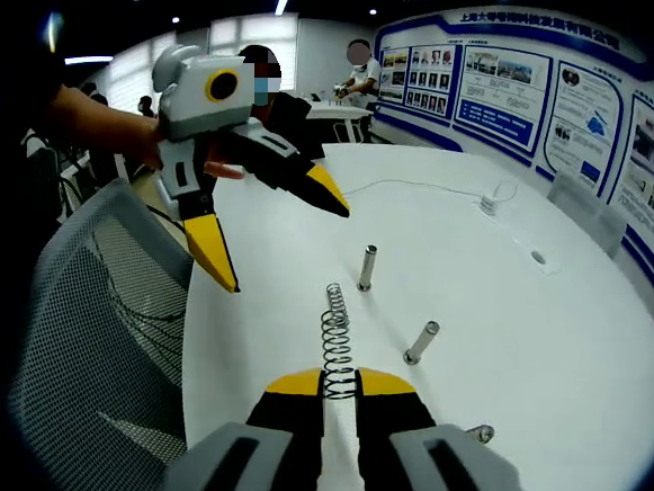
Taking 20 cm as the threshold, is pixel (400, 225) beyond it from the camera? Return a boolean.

true

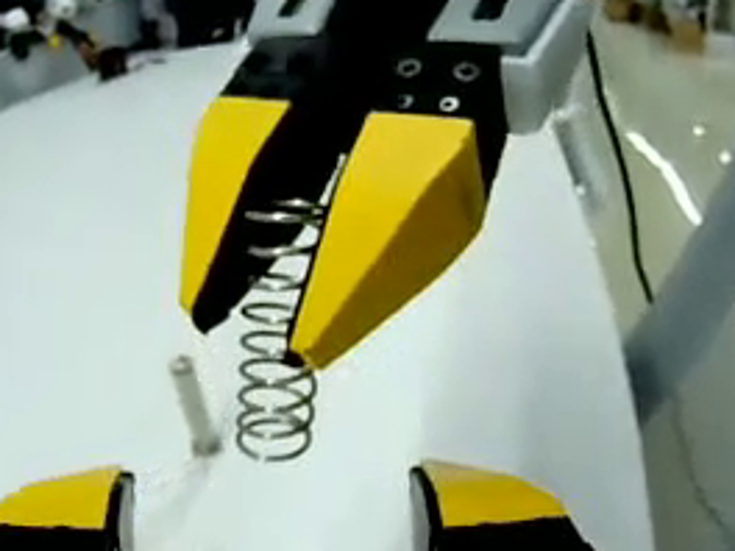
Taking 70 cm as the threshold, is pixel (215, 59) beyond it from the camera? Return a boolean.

true

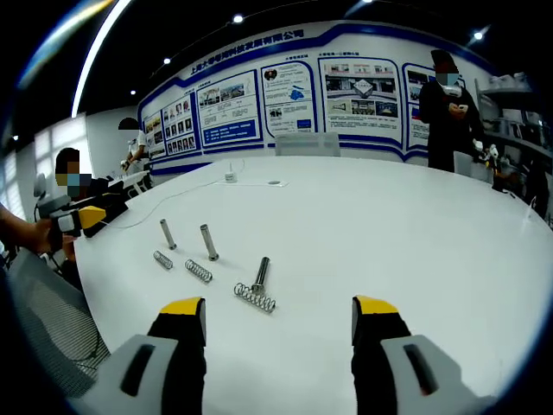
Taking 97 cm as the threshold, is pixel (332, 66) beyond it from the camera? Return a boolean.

true

